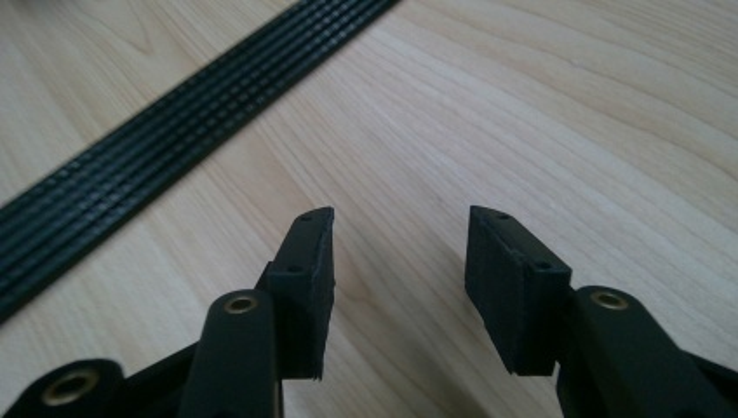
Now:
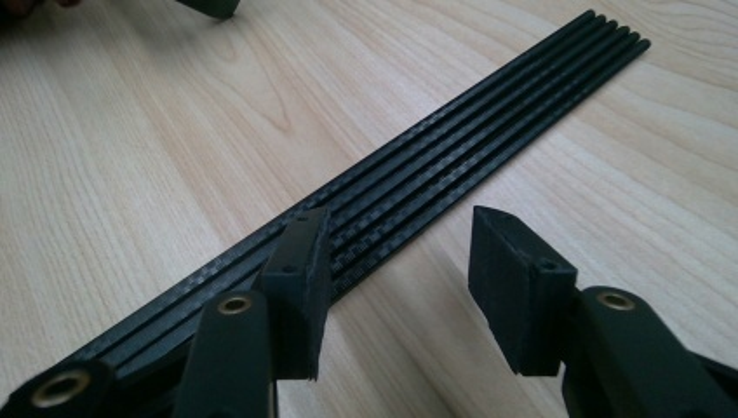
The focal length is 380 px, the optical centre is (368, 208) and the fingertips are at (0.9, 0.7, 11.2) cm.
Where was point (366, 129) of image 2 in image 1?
[214, 42]
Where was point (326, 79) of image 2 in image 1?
[183, 6]
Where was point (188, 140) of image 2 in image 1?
[60, 68]
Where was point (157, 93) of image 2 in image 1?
[31, 32]
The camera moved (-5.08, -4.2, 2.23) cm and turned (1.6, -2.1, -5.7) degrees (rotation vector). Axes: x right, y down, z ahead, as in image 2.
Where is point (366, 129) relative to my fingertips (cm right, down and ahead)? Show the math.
Match in image 1: (214, 42)
Lens distortion: small
With the camera's turn undone = (214, 42) rotated by (-1.6, 2.1, 5.7) degrees = (248, 43)
Parallax in x = 248 - 366 = -118 px
Pixels from centre = 248 - 368 = -120 px
Depth = (focal length * move right - pixels from centre * move ahead) / parallax = (380 * (-5.08) - (-120) * 2.23) / (-118) = (-1930.4 - (-267.6)) / (-118) = -1662.8 / (-118) = 14.1 cm
Right of the camera = (x - centre x) * depth / focal length = (366 - 368) * 14.1 / 380 = -0.1 cm
Down from the camera = (y - centre y) * depth / focal length = (129 - 208) * 14.1 / 380 = -2.9 cm
Offset = (right, down, depth) - fingertips = (-0.1, -2.9, 14.1) - (0.9, 0.7, 11.2) = (-1.0, -3.6, 2.9) cm
Would the fingertips close on that exact spot? no
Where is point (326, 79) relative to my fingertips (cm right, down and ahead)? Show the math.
Match in image 1: (183, 6)
Lens distortion: small
With the camera's turn undone = (183, 6) rotated by (-1.6, 2.1, 5.7) degrees = (222, 6)
Parallax in x = 222 - 326 = -104 px
Pixels from centre = 222 - 368 = -146 px
Depth = (focal length * move right - pixels from centre * move ahead) / parallax = (380 * (-5.08) - (-146) * 2.23) / (-104) = (-1930.4 - (-325.58)) / (-104) = -1604.82 / (-104) = 15.4 cm
Right of the camera = (x - centre x) * depth / focal length = (326 - 368) * 15.4 / 380 = -1.7 cm
Down from the camera = (y - centre y) * depth / focal length = (79 - 208) * 15.4 / 380 = -5.2 cm
Offset = (right, down, depth) - fingertips = (-1.7, -5.2, 15.4) - (0.9, 0.7, 11.2) = (-2.6, -5.9, 4.2) cm
Would the fingertips close on that exact spot? no
